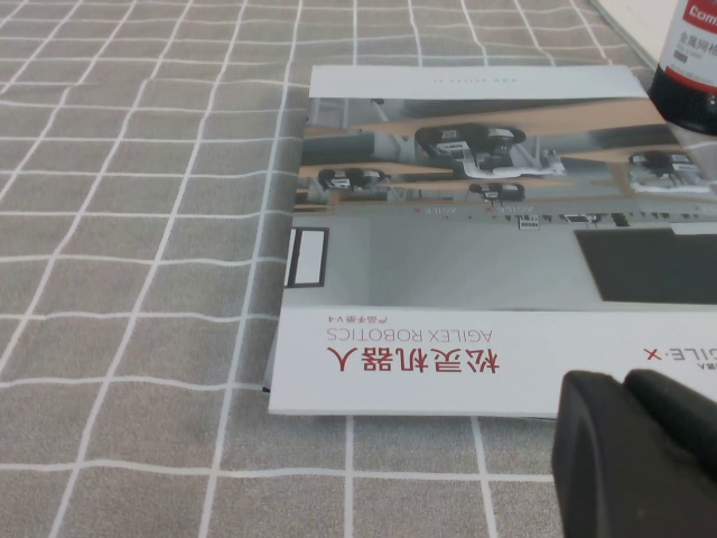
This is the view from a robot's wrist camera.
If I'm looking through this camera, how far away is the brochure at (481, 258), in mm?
Somewhere near 297 mm.
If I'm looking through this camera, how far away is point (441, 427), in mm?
Somewhere near 253 mm.
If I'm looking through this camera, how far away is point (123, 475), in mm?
Somewhere near 244 mm.
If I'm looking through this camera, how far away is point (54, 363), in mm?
Somewhere near 286 mm.
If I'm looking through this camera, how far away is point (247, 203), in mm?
Somewhere near 367 mm.
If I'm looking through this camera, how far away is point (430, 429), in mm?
Somewhere near 252 mm.
